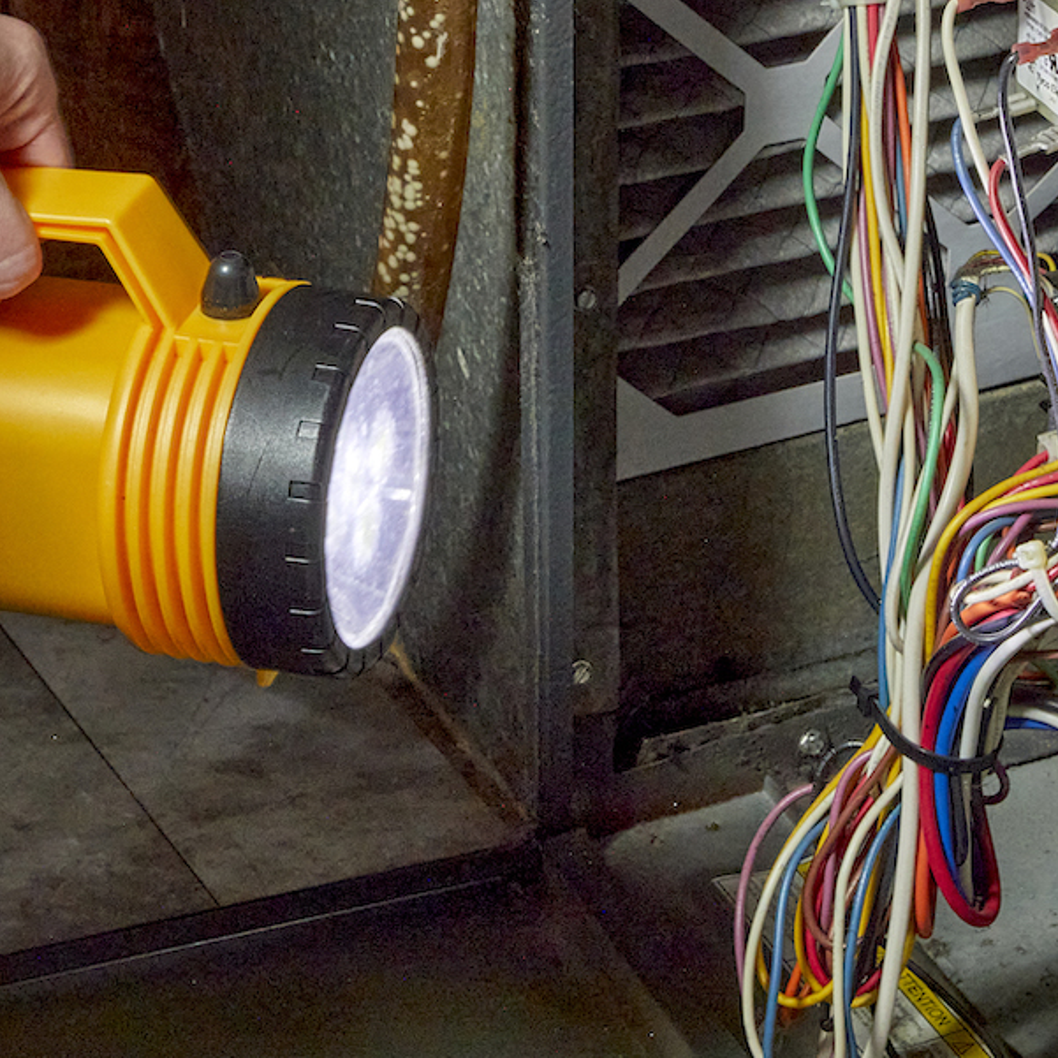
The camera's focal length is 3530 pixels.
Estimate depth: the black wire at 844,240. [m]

Maybe 1.091 metres.

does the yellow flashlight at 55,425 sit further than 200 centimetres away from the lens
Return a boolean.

False

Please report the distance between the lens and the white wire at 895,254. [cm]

About 108.0 centimetres.

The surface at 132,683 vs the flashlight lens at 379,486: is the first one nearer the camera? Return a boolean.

False

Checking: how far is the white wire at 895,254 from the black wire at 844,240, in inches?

Roughly 0.7 inches.

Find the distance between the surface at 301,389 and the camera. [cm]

Its depth is about 98.7 centimetres.

